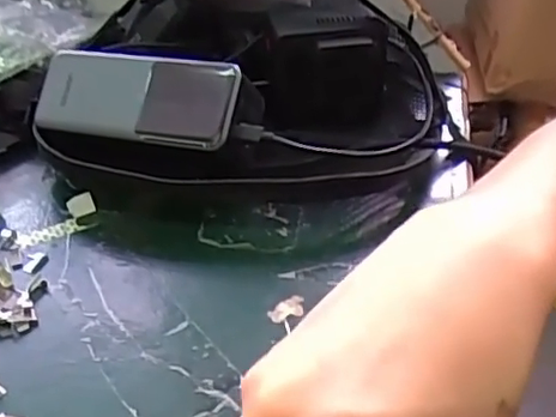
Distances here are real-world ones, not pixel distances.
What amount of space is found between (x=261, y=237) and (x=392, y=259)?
19.3cm

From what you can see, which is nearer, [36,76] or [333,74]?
[333,74]

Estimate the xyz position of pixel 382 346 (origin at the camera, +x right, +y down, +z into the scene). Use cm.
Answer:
(2.7, 3.5, 17.8)

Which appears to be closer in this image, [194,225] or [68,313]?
[68,313]

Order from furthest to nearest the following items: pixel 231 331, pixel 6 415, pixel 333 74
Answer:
pixel 333 74 → pixel 231 331 → pixel 6 415

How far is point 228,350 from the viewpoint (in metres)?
0.326

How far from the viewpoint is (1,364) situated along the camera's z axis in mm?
317

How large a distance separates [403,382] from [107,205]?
28.4 cm

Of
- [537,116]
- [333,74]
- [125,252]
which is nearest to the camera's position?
[125,252]

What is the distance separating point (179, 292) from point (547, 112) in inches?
47.62

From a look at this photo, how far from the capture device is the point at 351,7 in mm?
466

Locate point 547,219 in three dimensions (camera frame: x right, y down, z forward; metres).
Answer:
(0.086, 0.004, 0.224)

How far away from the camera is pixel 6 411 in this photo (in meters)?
0.296

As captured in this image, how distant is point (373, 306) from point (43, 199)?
0.288 metres

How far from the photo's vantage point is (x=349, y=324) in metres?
0.186

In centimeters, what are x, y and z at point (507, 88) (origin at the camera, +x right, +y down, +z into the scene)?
(45.6, -23.9, 137.9)

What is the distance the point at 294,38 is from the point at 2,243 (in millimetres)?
217

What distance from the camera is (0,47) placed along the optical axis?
0.504m

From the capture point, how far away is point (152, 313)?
34.2 centimetres

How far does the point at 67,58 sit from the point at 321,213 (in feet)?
0.615

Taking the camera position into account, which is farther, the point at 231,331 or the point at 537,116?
the point at 537,116

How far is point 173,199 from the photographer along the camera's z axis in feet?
1.361

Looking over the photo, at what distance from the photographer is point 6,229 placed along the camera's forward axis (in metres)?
0.398
